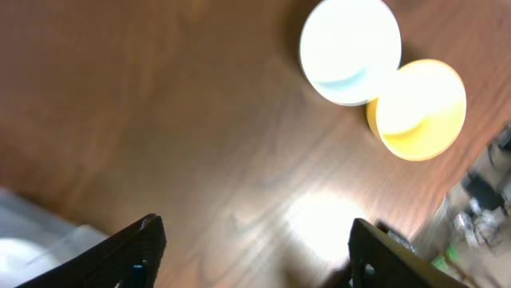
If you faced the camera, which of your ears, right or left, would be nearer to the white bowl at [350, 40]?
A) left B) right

A

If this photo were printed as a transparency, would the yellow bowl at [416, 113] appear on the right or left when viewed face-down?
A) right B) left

B

